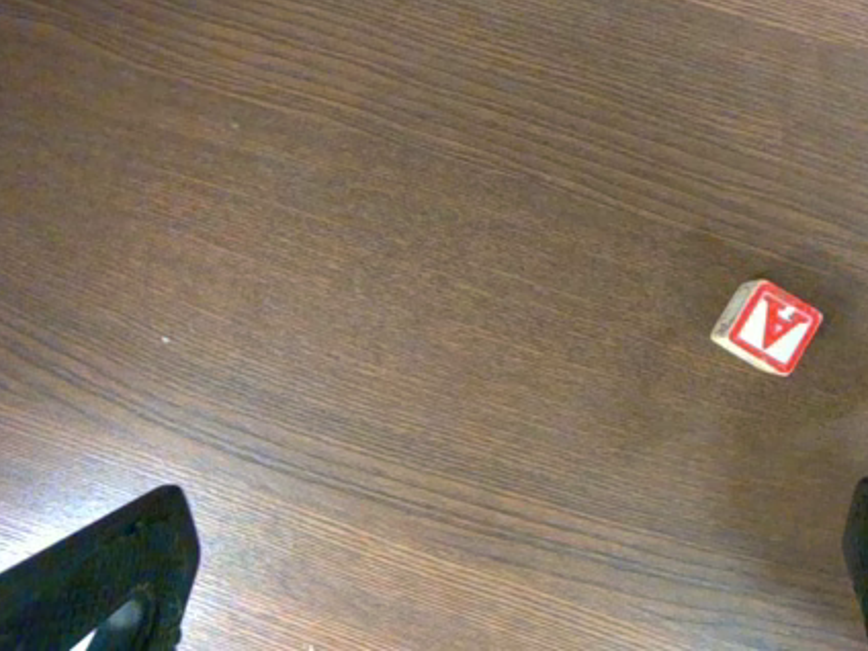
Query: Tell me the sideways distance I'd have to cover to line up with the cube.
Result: 10.0 cm to the right.
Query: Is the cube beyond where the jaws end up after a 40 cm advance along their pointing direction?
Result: No.
